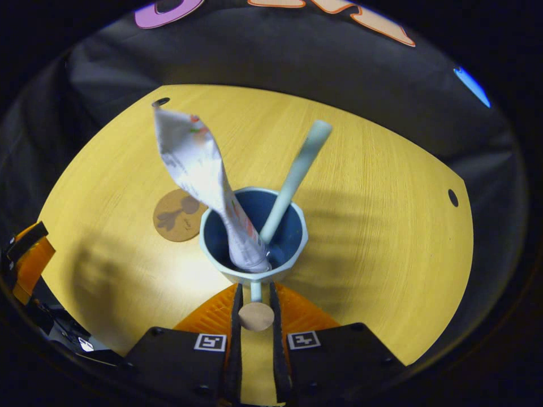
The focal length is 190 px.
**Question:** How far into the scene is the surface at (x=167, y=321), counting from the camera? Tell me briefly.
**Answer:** Approximately 15.1 centimeters.

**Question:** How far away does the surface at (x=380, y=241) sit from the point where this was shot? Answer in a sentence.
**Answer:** The camera is 21.5 centimeters from the surface at (x=380, y=241).

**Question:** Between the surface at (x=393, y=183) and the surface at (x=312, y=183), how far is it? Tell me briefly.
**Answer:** ~15.8 centimeters

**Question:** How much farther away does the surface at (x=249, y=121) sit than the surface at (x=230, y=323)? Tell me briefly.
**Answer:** Just about 23.7 centimeters.

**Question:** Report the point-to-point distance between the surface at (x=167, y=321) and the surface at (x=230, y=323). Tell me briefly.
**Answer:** Somewhere around 16.1 centimeters.

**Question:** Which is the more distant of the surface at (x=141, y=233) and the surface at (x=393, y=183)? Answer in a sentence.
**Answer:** The more distant is the surface at (x=393, y=183).

